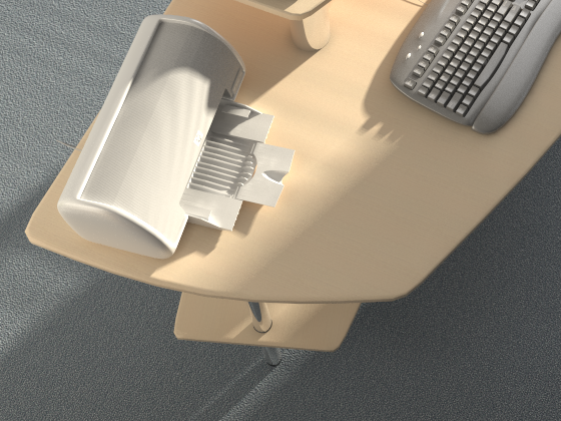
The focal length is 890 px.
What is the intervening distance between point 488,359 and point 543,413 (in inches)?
7.5

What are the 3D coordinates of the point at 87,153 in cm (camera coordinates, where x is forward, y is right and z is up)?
(160, -34, 10)

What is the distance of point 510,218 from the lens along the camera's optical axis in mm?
2427

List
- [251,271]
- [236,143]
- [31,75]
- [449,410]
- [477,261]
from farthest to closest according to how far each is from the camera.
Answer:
1. [31,75]
2. [477,261]
3. [449,410]
4. [236,143]
5. [251,271]

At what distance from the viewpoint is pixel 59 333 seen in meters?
2.40

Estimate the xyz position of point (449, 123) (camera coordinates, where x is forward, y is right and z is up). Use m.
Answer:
(1.73, 0.33, 0.17)

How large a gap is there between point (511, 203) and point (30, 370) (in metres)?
1.37

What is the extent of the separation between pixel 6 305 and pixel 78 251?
864 mm

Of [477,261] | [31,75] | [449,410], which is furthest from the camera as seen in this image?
[31,75]

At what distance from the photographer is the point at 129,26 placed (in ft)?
9.28

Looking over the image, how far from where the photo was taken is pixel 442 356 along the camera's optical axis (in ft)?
7.46

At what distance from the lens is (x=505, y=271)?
2.36 metres

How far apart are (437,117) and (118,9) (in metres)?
1.46

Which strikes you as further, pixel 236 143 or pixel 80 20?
pixel 80 20

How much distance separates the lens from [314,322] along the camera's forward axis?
2.05m

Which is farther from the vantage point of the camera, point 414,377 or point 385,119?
point 414,377

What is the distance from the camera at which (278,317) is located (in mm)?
2065

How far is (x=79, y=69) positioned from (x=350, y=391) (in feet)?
4.25

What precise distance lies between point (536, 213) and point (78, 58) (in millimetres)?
1455

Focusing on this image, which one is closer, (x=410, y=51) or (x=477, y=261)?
(x=410, y=51)

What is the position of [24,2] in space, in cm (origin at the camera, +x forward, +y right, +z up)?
(290, -81, 66)

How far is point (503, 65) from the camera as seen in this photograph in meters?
1.76

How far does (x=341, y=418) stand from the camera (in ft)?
7.31
